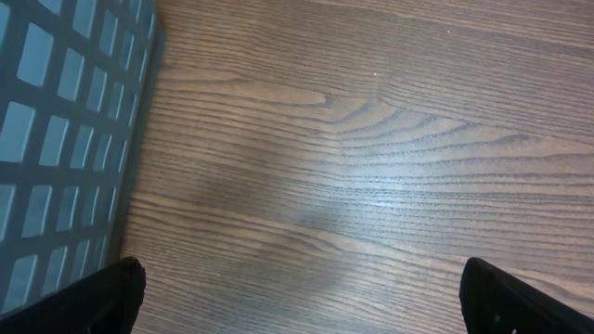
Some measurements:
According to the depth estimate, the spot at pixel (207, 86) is 286 millimetres from the camera.
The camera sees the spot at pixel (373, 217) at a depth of 270 millimetres.
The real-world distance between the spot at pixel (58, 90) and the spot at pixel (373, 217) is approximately 239 millimetres.
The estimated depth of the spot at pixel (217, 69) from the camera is 287 millimetres.
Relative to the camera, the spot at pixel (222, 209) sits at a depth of 273 millimetres.
